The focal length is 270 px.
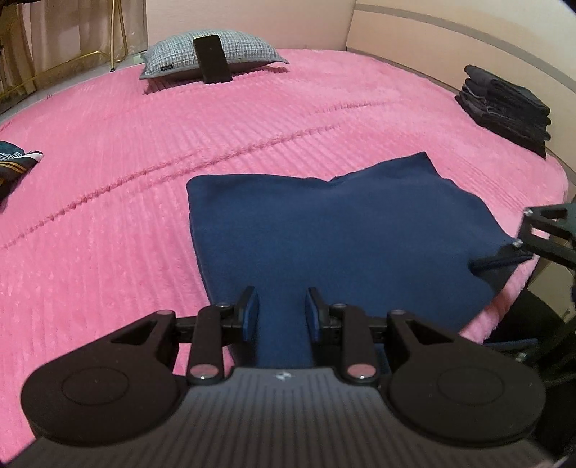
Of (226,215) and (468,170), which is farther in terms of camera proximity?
(468,170)

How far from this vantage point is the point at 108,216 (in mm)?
254

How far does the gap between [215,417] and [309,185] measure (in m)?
0.23

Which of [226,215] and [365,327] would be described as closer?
[365,327]

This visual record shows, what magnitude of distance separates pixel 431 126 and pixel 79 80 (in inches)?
76.73

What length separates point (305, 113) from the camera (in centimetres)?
46.4

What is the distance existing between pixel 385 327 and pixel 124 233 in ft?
0.82

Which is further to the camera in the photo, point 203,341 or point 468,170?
point 468,170

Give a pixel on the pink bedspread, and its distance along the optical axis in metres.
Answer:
(108, 202), 0.271 metres

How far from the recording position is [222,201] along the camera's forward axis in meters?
0.23

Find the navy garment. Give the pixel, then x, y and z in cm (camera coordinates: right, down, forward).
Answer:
[324,230], at (3.0, -0.3, 20.6)

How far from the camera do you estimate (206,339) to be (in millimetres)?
78

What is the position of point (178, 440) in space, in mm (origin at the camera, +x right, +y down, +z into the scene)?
(-21, 40, 38)

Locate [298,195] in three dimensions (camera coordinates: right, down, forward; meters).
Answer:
(0.012, -0.035, 0.238)

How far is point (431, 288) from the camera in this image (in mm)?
178

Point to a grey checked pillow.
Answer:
(174, 54)

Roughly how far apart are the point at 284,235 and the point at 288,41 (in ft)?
4.90

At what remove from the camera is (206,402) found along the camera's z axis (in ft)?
0.16

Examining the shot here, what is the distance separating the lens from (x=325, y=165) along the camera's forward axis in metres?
0.34

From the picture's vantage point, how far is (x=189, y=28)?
96.8cm
